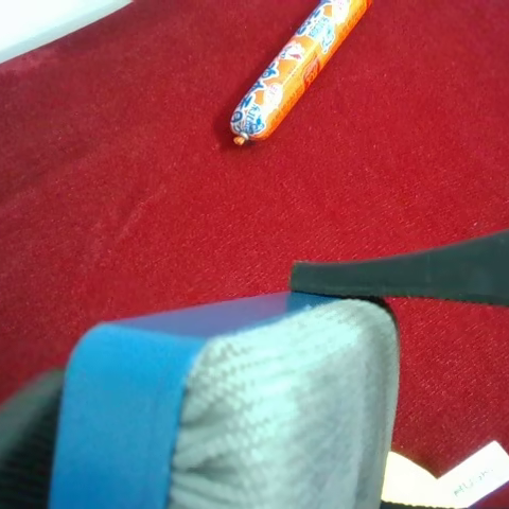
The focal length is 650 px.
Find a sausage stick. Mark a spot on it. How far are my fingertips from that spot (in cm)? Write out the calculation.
Where the fingertips would meet: pixel (312, 406), depth ≈ 12.0 cm
Sausage stick: pixel (296, 64), depth ≈ 41.9 cm
Forward = object depth - fingertip depth = 41.9 - 12.0 = 29.9 cm
Right of the fingertips ≈ -0.1 cm
Down from the fingertips ≈ -15.2 cm
Total distance = sqrt(forward^2 + right^2 + down^2) = sqrt(29.9^2 + (-0.1)^2 + (-15.2)^2) = 33.5 cm
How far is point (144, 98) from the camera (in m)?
0.42
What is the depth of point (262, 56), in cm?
45.2
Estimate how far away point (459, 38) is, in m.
0.51
